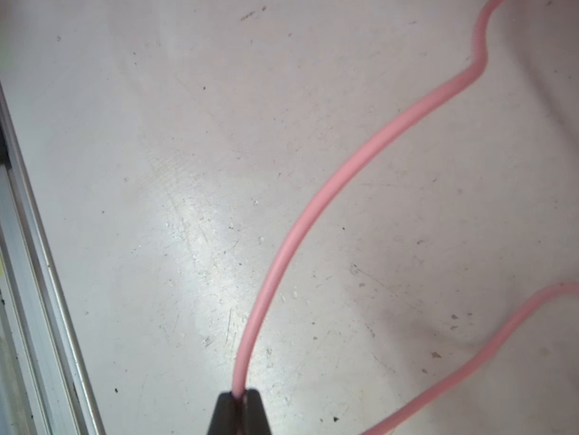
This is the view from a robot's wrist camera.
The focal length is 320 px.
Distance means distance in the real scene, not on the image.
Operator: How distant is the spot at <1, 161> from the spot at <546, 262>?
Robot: 38.1 centimeters
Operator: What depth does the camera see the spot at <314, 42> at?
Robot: 19.9 centimeters
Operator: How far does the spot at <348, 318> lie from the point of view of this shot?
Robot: 18.3 centimeters
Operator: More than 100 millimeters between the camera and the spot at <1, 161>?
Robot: Yes
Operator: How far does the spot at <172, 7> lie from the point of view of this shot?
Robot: 22.1 centimeters
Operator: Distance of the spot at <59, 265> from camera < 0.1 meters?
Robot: No
